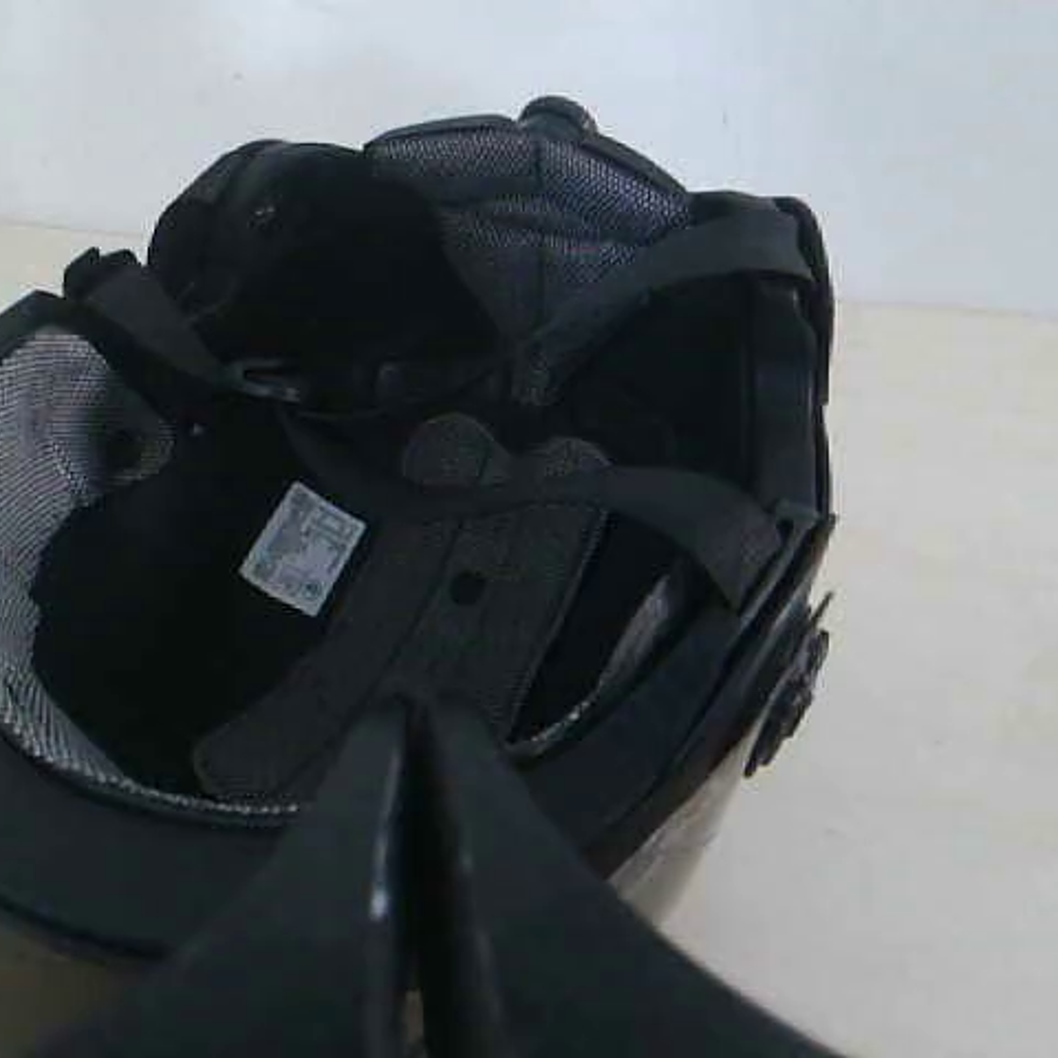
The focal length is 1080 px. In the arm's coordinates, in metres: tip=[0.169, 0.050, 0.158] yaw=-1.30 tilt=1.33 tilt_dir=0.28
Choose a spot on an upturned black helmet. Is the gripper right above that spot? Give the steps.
Upturned black helmet: at (316, 552)
Going straight down, the gripper lands: below the picture
Error right in the picture ≈ -0.036 m
Error up in the picture ≈ 0.220 m
Picture right, in the arm's axes = (cos(yaw), sin(yaw)) = (cos(-1.30), sin(-1.30)) = (0.267, -0.964)
Picture up, in the arm's axes = (-sin(yaw), cos(yaw)) = (0.964, 0.267)
Move = error right × picture right + error up × picture up = -0.036 × (0.267, -0.964) + 0.220 × (0.964, 0.267) = (0.202, 0.093) m
Goal = tip + move = (0.169, 0.050) + (0.202, 0.093) = (0.371, 0.143) m
Length of the move = √(0.202² + 0.093²) = 0.222 m
Lined up (within 0.02 m)? 0.222 ≥ 0.02, so no
